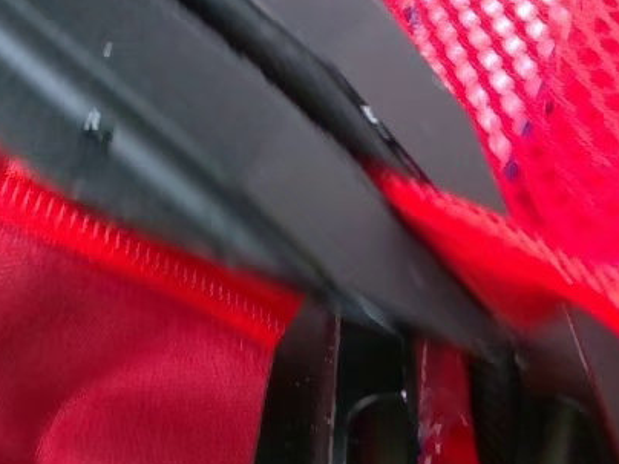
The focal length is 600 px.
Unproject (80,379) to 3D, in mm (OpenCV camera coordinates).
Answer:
(-34, 22, 95)

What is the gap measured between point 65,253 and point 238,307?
0.099 ft

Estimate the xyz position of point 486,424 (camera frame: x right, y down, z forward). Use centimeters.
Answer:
(2.1, 2.2, 6.9)

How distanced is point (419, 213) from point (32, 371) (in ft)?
0.22

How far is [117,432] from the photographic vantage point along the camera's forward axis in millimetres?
90

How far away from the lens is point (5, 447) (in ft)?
0.30

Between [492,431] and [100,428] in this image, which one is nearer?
[492,431]

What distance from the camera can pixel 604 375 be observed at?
0.06 metres

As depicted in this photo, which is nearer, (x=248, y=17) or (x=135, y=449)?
(x=248, y=17)

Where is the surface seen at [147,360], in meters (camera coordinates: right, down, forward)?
(-0.024, 0.019, 0.095)

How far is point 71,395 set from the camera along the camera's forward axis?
94 millimetres

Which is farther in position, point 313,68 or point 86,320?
point 86,320

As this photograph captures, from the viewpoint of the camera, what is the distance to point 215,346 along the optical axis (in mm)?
95

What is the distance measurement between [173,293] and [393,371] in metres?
0.04

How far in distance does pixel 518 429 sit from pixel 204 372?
0.05 meters

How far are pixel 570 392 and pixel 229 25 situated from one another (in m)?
0.05

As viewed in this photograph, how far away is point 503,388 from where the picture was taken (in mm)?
66

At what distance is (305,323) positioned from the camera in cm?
6.7

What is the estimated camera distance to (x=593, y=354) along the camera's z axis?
0.06 meters

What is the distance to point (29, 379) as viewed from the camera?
0.09m
